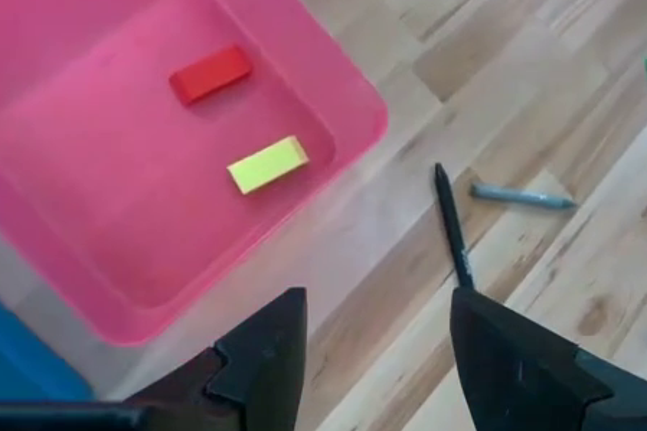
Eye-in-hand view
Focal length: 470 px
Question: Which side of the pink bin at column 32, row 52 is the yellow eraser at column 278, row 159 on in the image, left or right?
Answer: Right

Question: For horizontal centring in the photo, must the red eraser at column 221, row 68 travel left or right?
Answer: Right

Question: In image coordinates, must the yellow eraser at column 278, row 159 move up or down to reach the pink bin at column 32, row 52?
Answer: Up

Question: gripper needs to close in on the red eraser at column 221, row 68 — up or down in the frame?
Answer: Up

